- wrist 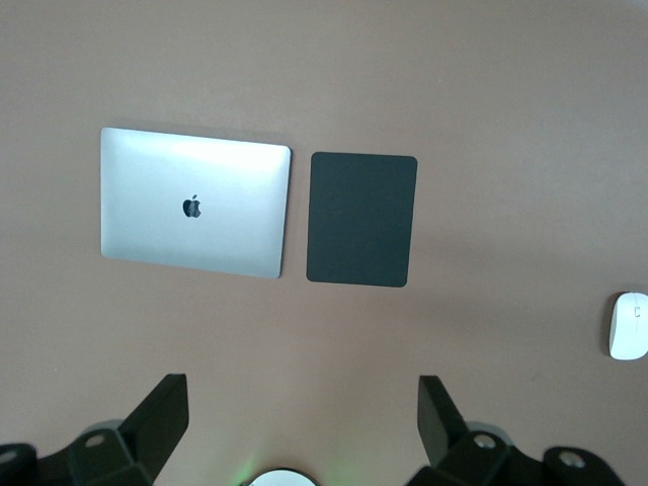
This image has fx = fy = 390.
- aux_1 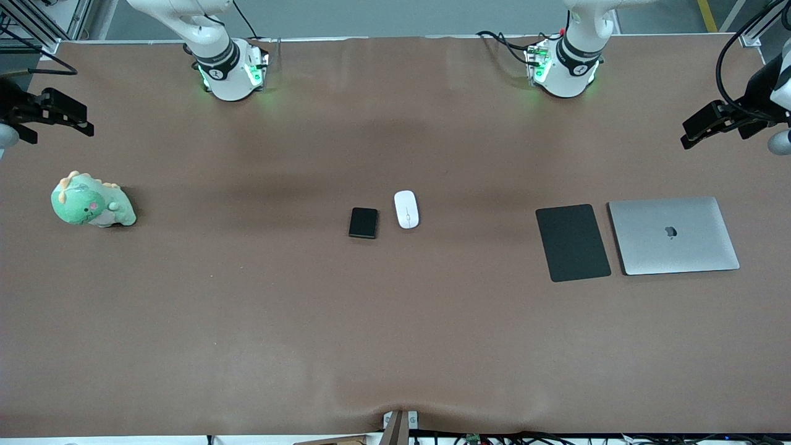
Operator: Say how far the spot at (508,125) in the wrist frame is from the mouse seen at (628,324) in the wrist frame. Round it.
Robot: About 0.36 m.
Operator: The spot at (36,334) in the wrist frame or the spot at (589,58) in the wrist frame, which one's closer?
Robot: The spot at (589,58) in the wrist frame, it seems.
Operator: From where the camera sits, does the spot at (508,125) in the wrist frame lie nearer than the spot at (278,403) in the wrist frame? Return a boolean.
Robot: true
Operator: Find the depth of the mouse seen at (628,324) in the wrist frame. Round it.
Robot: Maybe 0.61 m.
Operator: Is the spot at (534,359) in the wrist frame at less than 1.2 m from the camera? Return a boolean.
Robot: true
